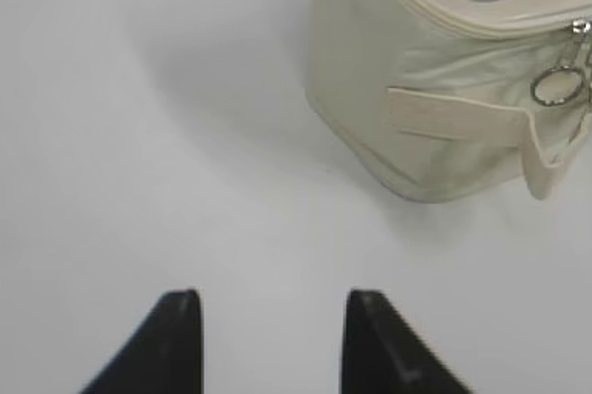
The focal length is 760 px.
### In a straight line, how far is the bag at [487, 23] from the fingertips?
11.2 in

